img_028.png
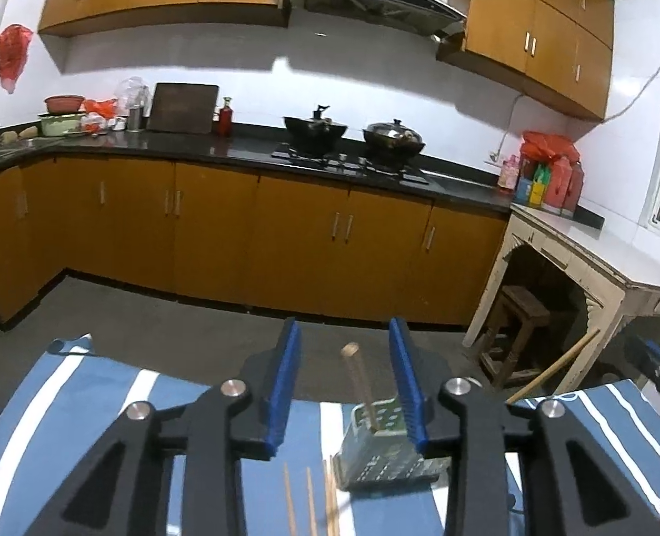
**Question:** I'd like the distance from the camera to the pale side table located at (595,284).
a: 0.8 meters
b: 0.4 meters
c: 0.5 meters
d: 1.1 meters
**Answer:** a

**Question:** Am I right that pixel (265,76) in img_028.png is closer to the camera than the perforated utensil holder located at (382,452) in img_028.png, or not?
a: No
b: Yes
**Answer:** a

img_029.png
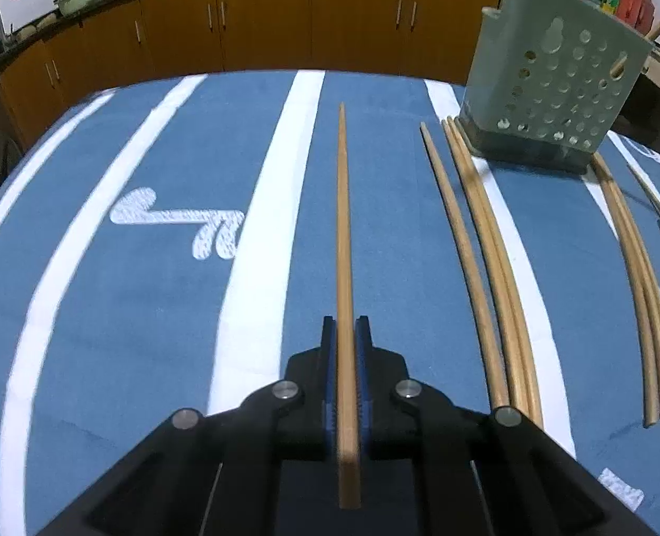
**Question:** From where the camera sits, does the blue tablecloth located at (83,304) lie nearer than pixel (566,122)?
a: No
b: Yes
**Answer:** b

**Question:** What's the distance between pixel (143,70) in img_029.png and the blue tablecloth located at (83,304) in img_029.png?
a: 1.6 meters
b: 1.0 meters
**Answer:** a

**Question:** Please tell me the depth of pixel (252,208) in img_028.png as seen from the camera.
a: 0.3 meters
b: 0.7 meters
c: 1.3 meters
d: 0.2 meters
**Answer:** c

